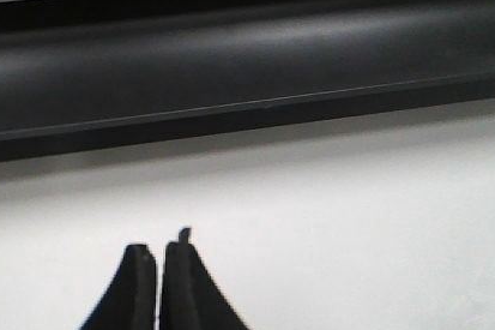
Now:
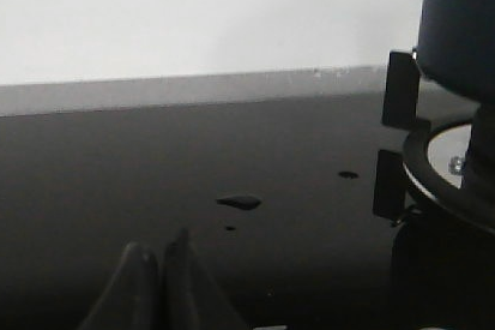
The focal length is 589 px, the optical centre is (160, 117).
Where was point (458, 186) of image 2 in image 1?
out of view
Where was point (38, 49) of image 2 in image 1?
out of view
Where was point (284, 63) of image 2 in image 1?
out of view
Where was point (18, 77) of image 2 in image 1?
out of view
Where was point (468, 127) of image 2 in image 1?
out of view
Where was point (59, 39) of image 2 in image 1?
out of view
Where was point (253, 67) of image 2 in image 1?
out of view
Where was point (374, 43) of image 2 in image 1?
out of view
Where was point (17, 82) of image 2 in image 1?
out of view
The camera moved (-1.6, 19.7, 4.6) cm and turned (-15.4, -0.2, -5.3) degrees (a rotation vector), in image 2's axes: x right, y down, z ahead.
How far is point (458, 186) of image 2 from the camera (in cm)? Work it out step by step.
Same point in image 1: out of view, so can't triangulate
Depth by eye ≈ 32.3 cm
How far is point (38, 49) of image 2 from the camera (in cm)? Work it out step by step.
Same point in image 1: out of view, so can't triangulate
Depth by eye ≈ 53.7 cm
